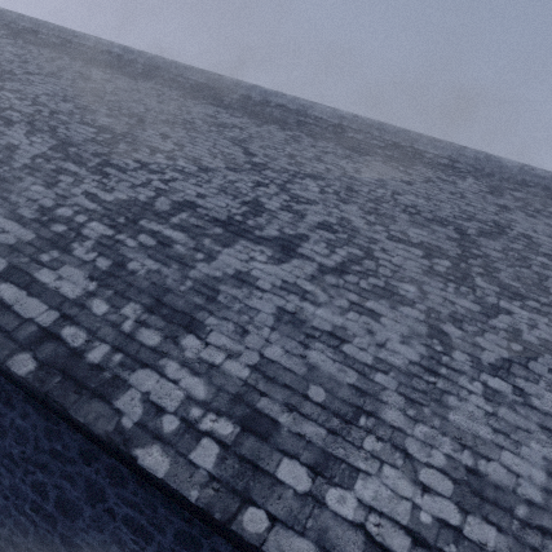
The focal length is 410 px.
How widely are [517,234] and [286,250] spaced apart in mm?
4149

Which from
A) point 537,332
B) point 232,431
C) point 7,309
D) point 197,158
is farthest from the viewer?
point 197,158

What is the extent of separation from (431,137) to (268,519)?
8869 millimetres

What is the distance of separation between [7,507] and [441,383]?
18.4 feet

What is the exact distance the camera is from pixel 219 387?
15.4 ft

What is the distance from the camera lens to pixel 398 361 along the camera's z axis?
17.4 feet

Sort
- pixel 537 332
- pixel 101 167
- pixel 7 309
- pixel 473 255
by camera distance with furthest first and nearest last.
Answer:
pixel 101 167
pixel 473 255
pixel 537 332
pixel 7 309

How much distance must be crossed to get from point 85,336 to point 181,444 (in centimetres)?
192

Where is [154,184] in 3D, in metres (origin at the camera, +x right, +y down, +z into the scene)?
(-2.29, -1.68, 7.70)

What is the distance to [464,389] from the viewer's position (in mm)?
5130

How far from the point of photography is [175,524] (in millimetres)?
3955

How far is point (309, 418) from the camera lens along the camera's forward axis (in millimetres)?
4569

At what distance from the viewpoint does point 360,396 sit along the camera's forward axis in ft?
16.0

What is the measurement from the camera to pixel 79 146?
8451 mm

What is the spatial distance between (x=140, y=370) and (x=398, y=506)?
10.3 ft

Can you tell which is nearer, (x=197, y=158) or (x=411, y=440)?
(x=411, y=440)

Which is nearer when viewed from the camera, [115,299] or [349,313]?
[115,299]

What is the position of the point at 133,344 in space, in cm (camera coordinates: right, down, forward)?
(-180, 87, 496)

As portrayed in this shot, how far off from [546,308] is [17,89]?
470 inches

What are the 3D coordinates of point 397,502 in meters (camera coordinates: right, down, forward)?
(1.19, 2.25, 4.05)

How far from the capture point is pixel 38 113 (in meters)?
9.30

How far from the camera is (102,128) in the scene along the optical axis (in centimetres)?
918

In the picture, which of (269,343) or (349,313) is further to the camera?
(349,313)
